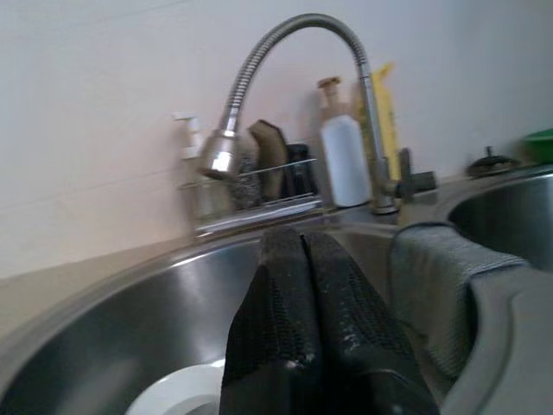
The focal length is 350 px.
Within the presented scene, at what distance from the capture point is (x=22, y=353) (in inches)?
11.28

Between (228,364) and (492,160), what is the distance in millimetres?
584

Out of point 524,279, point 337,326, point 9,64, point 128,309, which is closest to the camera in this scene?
point 337,326

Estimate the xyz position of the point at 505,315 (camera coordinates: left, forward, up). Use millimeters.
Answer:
(-129, 199, -61)

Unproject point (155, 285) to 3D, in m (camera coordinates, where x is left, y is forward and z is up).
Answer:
(0.150, 0.425, -0.095)

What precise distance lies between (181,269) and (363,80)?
32.9cm

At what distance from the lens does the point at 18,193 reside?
533 millimetres

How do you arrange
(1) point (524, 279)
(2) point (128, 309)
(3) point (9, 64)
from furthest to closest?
(3) point (9, 64) → (2) point (128, 309) → (1) point (524, 279)

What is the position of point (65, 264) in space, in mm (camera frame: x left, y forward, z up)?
(338, 550, -90)

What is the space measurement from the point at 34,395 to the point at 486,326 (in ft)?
1.062

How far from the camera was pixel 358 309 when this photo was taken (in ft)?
0.204

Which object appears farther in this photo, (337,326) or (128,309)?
(128,309)

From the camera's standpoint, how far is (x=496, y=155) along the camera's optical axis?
22.31 inches

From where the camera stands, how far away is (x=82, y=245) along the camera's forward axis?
1.812ft

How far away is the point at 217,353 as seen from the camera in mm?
439

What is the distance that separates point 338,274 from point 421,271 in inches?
10.61

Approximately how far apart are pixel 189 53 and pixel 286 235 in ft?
1.673

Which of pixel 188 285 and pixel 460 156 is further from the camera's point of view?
pixel 460 156

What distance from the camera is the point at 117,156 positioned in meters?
0.535

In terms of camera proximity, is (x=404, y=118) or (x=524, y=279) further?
(x=404, y=118)

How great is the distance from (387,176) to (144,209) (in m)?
0.367

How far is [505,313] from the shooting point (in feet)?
0.660

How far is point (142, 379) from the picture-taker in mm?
383
